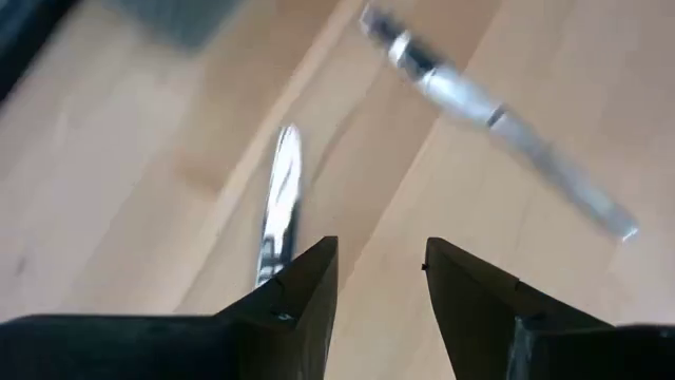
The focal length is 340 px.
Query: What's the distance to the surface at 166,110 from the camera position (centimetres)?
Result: Around 22.0cm.
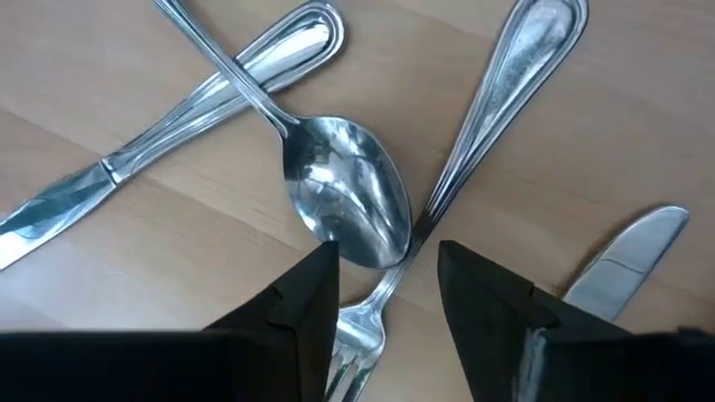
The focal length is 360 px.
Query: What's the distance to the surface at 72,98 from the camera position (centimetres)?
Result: Around 14.9cm.
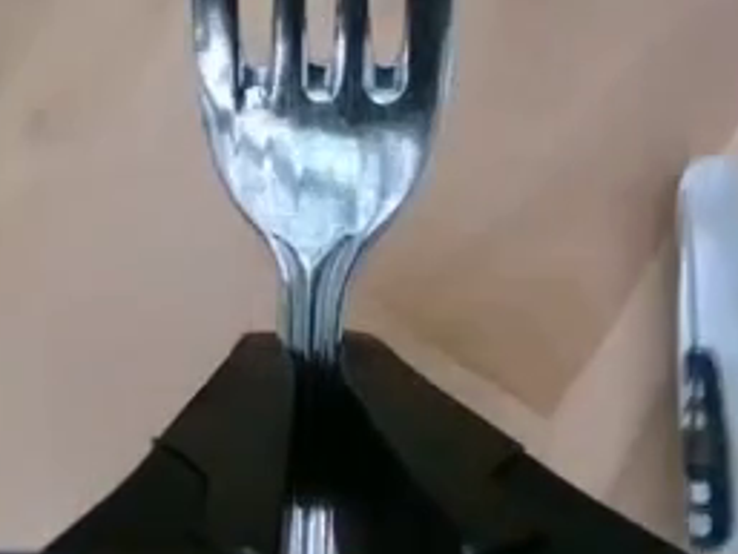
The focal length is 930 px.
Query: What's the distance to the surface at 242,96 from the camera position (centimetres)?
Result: Around 9.7cm.
